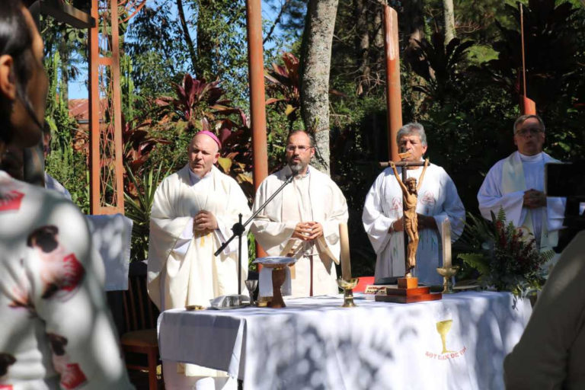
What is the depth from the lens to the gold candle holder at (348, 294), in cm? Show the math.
Edges: (348, 279), (348, 307)
Real size across the view ≈ 15.9 cm
Apparent size = 307 - 279 = 28 px
Focal length ≈ 790 px
Depth = focal length * real size / apparent size = 790 * 15.9 / 28 = 448.6 cm
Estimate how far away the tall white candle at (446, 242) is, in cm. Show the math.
Edges: (445, 217), (447, 268)
Real size across the view ≈ 34.1 cm
Apparent size = sqrt((447 - 445)^2 + (268 - 217)^2) = 51 px
Depth = focal length * real size / apparent size = 790 * 34.1 / 51 = 528.2 cm
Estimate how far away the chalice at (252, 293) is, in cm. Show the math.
Edges: (251, 279), (251, 304)
Real size across the view ≈ 14.8 cm
Apparent size = 304 - 279 = 25 px
Depth = focal length * real size / apparent size = 790 * 14.8 / 25 = 467.7 cm
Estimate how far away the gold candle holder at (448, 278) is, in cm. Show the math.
Edges: (447, 266), (447, 293)
Real size across the view ≈ 18.0 cm
Apparent size = 293 - 266 = 27 px
Depth = focal length * real size / apparent size = 790 * 18.0 / 27 = 526.7 cm
